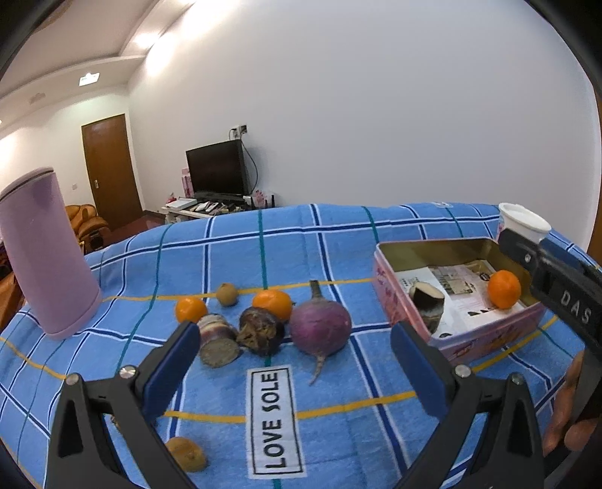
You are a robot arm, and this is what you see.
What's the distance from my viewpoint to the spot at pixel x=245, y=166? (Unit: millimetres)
1690
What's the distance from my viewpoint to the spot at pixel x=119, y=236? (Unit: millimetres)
2872
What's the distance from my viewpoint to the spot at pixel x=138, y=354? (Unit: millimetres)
181
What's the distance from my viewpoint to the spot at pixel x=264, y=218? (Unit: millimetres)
325
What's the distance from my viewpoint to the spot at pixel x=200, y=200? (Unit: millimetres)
2026
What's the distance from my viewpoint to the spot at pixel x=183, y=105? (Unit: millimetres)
1836
